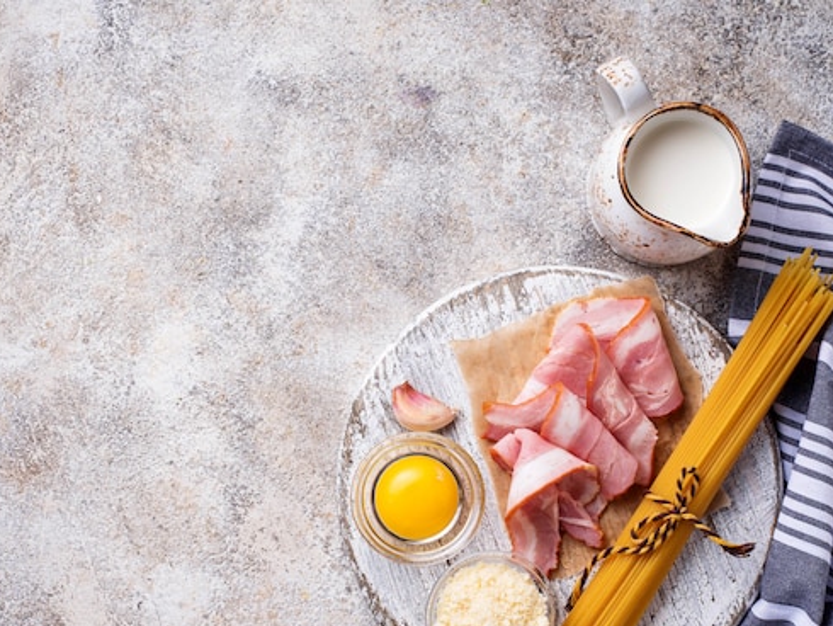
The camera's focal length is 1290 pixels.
From the viewpoint of this photo, the parchment paper near column 519, row 361 is 0.54 meters away.
From the viewpoint of this photo, pixel column 640, row 147 is 0.54 meters away.
The camera sees the glass bowl near column 492, row 620 at a depth of 0.51 meters.
